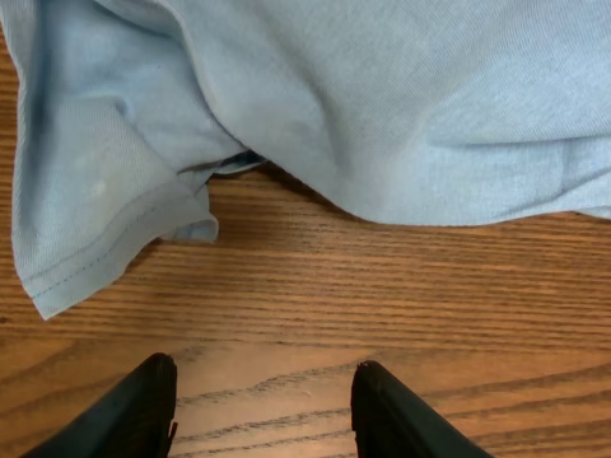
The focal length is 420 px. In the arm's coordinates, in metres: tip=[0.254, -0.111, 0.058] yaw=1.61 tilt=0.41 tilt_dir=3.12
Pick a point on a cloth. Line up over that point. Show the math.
Cloth: at (453, 112)
Spot straight below the gripper: (260, 307)
Error right in the image ≈ 0.066 m
Error up in the image ≈ 0.072 m
Image right, in the arm's axes = (cos(yaw), sin(yaw)) = (cos(1.61), sin(1.61)) = (-0.039, 0.999)
Image up, in the arm's axes = (-sin(yaw), cos(yaw)) = (-0.999, -0.039)
Move = error right · image right + error up · image up = 0.066 · (-0.039, 0.999) + 0.072 · (-0.999, -0.039) = (-0.075, 0.063) m
New position = tip + move = (0.254, -0.111) + (-0.075, 0.063) = (0.179, -0.048) m
Distance to move = √((-0.075)² + 0.063²) = 0.098 m
Already lined up (within 0.02 m)? 0.098 ≥ 0.02, so no
